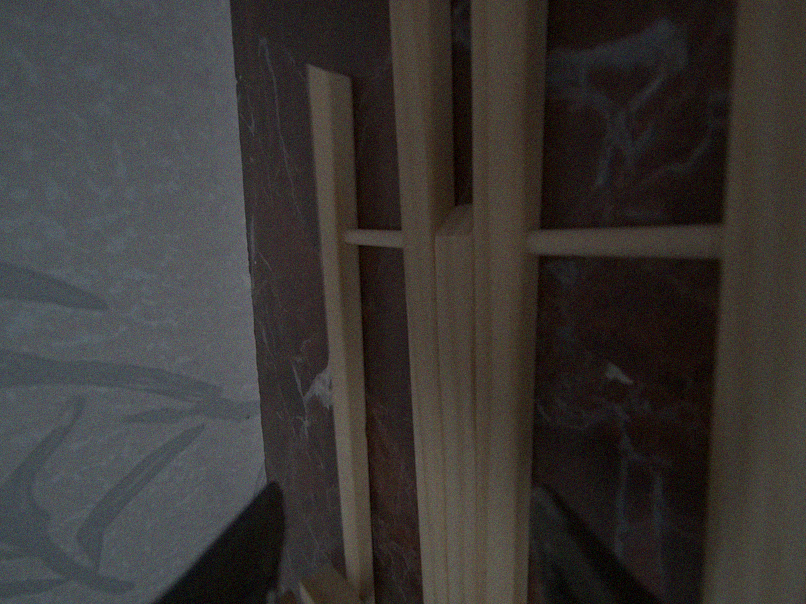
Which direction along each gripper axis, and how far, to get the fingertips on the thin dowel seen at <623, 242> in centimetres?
Shift 5.1 centimeters to the right, 6.4 centimeters up and 1.6 centimeters forward.
